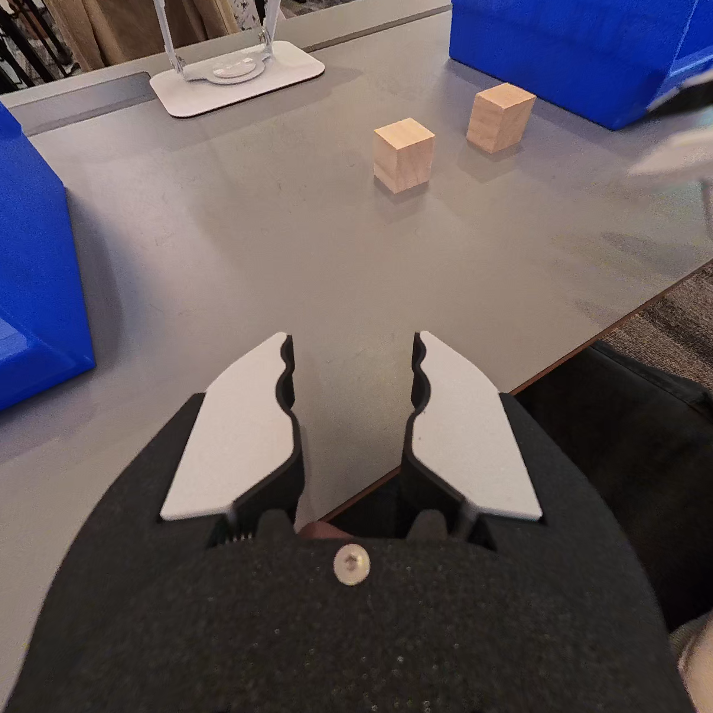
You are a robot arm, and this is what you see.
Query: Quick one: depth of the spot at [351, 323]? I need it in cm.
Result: about 21.1 cm
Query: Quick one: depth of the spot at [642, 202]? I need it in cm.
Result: about 25.1 cm
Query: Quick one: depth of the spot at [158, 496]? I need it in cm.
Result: about 6.3 cm
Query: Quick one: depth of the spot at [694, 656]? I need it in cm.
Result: about 19.4 cm
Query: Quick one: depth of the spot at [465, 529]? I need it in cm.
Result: about 6.4 cm
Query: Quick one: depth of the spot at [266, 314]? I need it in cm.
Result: about 22.0 cm
